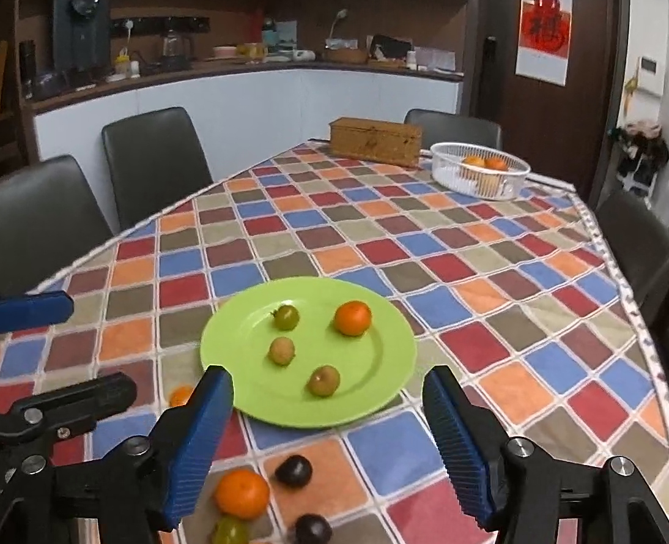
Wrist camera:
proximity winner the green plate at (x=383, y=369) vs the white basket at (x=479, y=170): The green plate
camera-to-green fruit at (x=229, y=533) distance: 20.2cm
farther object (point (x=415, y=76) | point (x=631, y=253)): Point (x=415, y=76)
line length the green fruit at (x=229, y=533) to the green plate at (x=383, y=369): 21.0cm
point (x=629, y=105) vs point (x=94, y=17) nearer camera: Point (x=94, y=17)
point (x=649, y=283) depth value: 47.3cm
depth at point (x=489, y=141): 120.4cm
